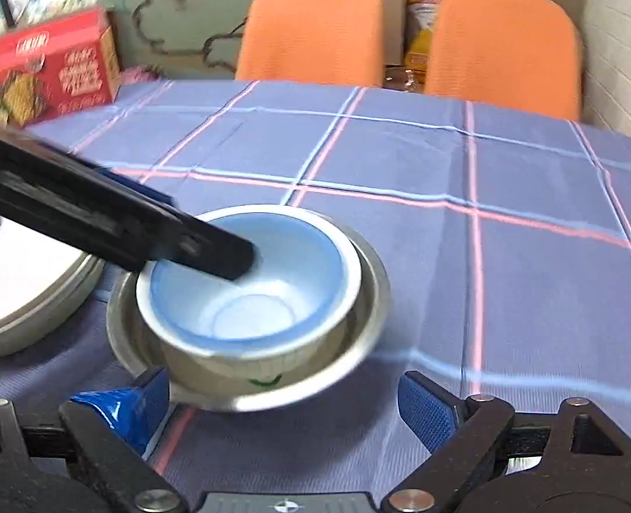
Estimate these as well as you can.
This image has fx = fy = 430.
<question>Could you check which is nearer to the camera, the spot at [168, 51] or the spot at [242, 424]?</question>
<answer>The spot at [242, 424]</answer>
<question>For the log: distance between the spot at [242, 424] and the spot at [285, 283]? Round it. Don't use digits.</question>
<answer>Nine centimetres</answer>
<question>farther from camera: the spot at [593, 327] or the spot at [281, 160]?</question>
<answer>The spot at [281, 160]</answer>
<question>Where along the depth axis is the spot at [156, 108], counting from the camera? Round it. Don't use digits.</question>
<answer>Fifty-five centimetres</answer>
<question>I need to know which is nearer the camera, the spot at [285, 283] or the spot at [499, 245].</question>
<answer>The spot at [285, 283]</answer>
<question>Measure how far the spot at [593, 327] and the spot at [281, 160] are from each other. Round it. Don't use digits.</question>
<answer>Thirty-one centimetres</answer>
